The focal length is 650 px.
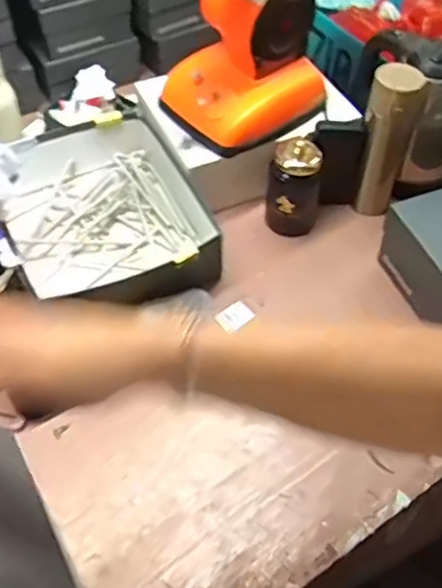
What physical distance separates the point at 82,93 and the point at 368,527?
0.820m

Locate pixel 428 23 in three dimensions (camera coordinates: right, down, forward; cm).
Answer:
(35.5, -46.3, 107.5)

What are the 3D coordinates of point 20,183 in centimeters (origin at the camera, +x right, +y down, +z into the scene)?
(-31.3, -17.4, 100.4)

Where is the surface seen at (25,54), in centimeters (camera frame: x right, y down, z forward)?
(-32.9, -40.5, 107.3)

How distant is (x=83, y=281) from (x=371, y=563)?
1.716 ft

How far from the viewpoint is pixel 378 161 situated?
3.052ft

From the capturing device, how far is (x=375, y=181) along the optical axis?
962mm

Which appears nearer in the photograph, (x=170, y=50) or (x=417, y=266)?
(x=417, y=266)

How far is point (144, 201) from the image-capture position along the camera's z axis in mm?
999

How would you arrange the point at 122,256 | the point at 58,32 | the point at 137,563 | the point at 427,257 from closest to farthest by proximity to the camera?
the point at 137,563 < the point at 427,257 < the point at 122,256 < the point at 58,32

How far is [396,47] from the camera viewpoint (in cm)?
96.9

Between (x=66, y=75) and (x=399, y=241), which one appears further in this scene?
(x=66, y=75)

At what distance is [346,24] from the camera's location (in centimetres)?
106.9

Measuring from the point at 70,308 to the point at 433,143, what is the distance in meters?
0.811

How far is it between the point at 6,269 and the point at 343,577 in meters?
0.569

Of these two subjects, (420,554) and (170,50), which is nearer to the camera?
(420,554)

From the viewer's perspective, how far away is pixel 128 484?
0.754 meters

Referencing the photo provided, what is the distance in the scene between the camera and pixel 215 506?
2.415ft

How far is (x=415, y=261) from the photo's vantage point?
84.5 centimetres

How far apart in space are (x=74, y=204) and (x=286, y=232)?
33.3 centimetres

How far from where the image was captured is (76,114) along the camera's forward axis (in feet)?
3.420

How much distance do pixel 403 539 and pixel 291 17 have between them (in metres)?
0.708

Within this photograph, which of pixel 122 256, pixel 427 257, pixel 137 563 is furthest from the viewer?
pixel 122 256
